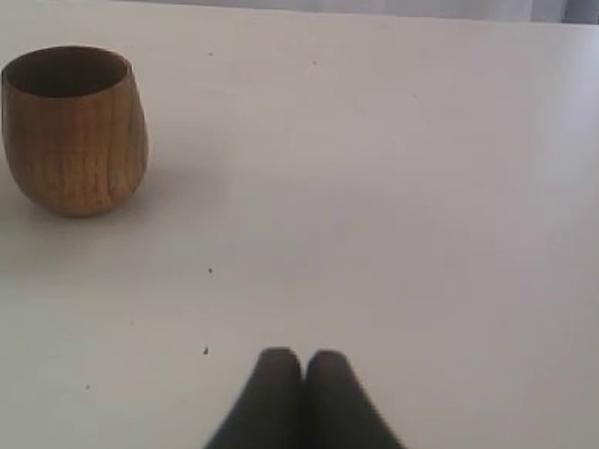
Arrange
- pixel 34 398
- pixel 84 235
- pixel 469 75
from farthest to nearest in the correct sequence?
pixel 469 75 > pixel 84 235 > pixel 34 398

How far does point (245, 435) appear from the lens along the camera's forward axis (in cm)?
8.9

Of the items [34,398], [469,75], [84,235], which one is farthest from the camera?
[469,75]

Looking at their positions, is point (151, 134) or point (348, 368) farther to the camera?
point (151, 134)

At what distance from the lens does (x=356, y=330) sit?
38.9 centimetres

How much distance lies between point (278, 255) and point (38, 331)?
0.443 feet

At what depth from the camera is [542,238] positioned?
0.464 m

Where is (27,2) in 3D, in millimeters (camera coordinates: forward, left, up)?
(736, 261, 213)

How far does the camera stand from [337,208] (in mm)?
476

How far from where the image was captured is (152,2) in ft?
2.553

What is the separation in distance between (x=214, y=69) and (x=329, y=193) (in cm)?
20.4

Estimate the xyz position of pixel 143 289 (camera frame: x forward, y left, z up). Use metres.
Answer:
(0.405, 0.083, -0.035)

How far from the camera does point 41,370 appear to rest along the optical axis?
0.355m

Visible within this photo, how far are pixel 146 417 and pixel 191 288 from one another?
8.8 centimetres

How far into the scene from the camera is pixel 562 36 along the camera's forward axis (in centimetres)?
74.1

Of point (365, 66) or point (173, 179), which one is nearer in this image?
point (173, 179)

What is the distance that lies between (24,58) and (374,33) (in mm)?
373

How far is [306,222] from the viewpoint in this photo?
0.462 metres

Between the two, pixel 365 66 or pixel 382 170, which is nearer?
pixel 382 170

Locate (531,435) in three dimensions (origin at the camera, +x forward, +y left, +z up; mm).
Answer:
(340, -102, -93)

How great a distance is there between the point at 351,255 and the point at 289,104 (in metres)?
0.192

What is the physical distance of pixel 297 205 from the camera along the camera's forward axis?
0.477 meters

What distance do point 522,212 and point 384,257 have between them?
0.107 meters
